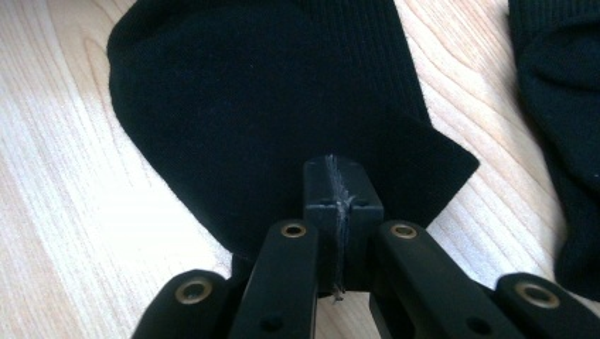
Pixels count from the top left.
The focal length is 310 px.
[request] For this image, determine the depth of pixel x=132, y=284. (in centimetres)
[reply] Its depth is about 10.3 centimetres.
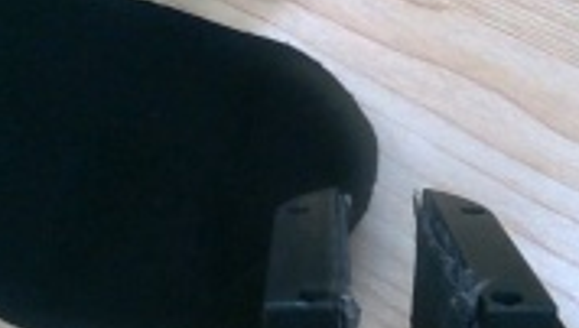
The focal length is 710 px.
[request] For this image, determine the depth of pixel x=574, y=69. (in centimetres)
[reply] Its depth is about 17.3 centimetres.
